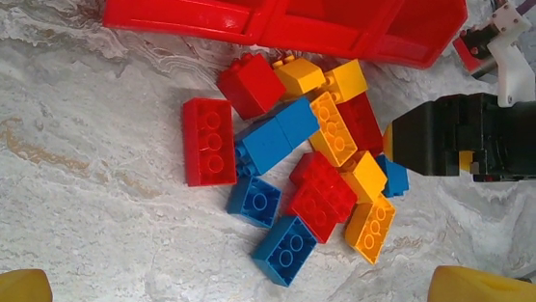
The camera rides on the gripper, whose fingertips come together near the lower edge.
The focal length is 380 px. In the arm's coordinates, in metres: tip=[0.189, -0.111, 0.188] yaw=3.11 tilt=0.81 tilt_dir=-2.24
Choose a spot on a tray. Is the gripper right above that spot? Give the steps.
Tray: pixel (199, 7)
Going straight down, the gripper lands at: (91, 242)
Error right in the image ~ 0.053 m
Error up in the image ~ 0.160 m
Image right, in the arm's axes = (cos(yaw), sin(yaw)) = (cos(3.11), sin(3.11)) = (-1.000, 0.032)
Image up, in the arm's axes = (-sin(yaw), cos(yaw)) = (-0.032, -1.000)
Move = error right * image right + error up * image up = 0.053 * (-1.000, 0.032) + 0.160 * (-0.032, -1.000) = (-0.058, -0.158) m
Goal = tip + move = (0.189, -0.111) + (-0.058, -0.158) = (0.131, -0.269) m
Distance to move = sqrt((-0.058)**2 + (-0.158)**2) = 0.168 m
Lined up (within 0.02 m)? 0.168 >= 0.02, so no
